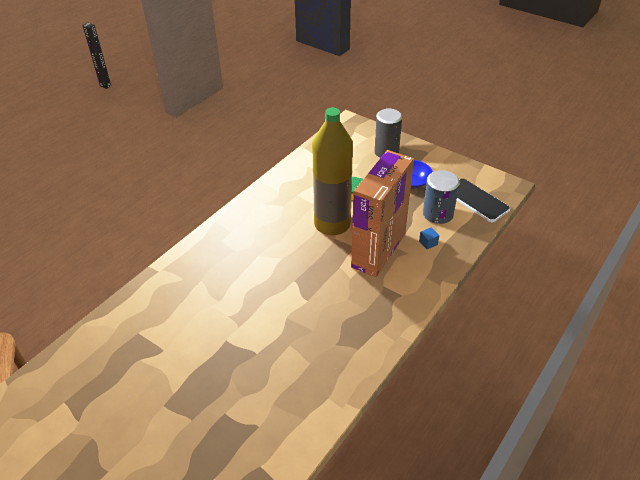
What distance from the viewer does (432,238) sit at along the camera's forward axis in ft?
4.69

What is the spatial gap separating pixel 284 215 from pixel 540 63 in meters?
2.88

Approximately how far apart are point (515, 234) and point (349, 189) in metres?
1.58

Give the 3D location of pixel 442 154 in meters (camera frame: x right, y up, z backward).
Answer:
(0.329, 0.230, -1.702)

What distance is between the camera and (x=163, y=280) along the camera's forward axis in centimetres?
139.0

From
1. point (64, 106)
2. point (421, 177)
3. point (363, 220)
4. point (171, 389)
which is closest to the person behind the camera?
point (171, 389)

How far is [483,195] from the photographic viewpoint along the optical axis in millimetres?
1567

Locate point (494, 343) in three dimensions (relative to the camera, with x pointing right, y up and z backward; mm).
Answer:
(652, -387, -2365)

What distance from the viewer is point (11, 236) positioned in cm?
280.7

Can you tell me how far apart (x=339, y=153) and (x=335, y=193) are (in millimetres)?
107

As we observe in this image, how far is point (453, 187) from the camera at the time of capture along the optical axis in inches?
56.47

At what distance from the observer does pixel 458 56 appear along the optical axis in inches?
153.56

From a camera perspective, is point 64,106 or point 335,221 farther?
point 64,106

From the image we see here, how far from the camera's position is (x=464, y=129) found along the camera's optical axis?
334.8cm

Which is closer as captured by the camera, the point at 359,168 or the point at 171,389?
the point at 171,389

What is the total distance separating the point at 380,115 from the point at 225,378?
78.9 cm

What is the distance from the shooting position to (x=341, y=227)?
147.4cm

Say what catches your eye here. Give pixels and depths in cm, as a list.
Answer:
- bottle (332, 175): 135.9 cm
- phone (481, 201): 155.1 cm
